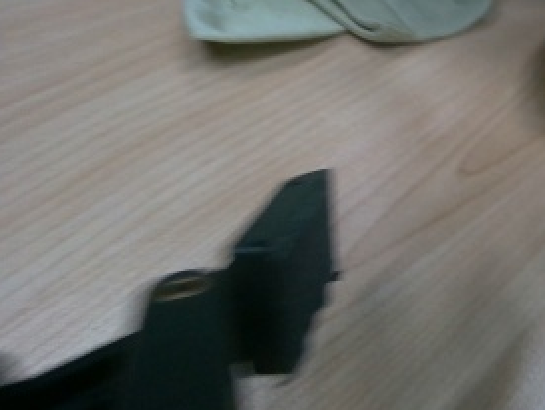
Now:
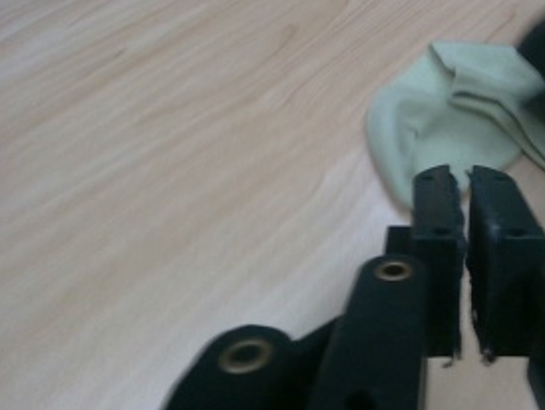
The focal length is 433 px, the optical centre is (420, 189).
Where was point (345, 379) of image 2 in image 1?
on the gripper
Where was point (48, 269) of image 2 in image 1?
out of view
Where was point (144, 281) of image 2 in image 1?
out of view
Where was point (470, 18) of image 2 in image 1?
out of view
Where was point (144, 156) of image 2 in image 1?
out of view
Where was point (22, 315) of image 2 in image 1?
[57, 1]
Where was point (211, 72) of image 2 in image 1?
out of view
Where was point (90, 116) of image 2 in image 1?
out of view
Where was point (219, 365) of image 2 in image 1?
on the gripper
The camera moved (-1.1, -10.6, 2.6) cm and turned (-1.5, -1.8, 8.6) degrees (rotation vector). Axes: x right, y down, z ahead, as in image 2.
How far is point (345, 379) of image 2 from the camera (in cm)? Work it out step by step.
Same point in image 1: it moves with the camera, so can't triangulate
Depth ≈ 5.2 cm
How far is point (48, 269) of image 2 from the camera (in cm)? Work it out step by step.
Same point in image 1: out of view, so can't triangulate
Depth ≈ 16.7 cm
